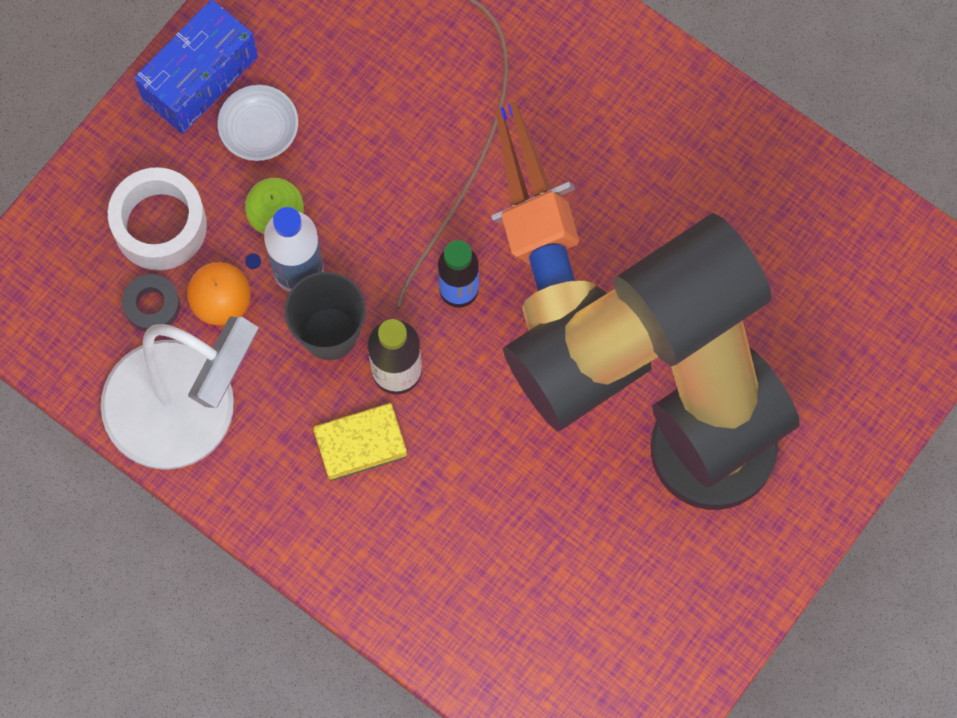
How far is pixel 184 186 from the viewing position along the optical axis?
2808 mm

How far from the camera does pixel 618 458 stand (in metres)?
2.77

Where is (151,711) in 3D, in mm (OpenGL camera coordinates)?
(-439, -472, -3353)

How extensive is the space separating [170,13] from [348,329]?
98.3 centimetres

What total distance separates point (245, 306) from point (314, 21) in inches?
14.41

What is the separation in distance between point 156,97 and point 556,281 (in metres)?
0.54

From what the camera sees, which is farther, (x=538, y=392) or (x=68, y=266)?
(x=68, y=266)

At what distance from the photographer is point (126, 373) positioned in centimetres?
278.2

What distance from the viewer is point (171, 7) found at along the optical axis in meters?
3.62

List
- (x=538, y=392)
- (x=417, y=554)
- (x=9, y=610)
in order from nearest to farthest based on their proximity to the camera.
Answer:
1. (x=538, y=392)
2. (x=417, y=554)
3. (x=9, y=610)

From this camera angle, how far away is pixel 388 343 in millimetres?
2651

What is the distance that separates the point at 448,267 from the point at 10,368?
51.1 centimetres

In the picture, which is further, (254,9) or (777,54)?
(777,54)

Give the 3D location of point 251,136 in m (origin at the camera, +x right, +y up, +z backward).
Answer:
(-0.260, 0.256, -2.871)

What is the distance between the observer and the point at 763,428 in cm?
258.9

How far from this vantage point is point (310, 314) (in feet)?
9.21

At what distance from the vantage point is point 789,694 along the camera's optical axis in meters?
3.36

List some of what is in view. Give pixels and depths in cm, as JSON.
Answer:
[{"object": "sponge", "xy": [360, 442], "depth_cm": 275.0}]
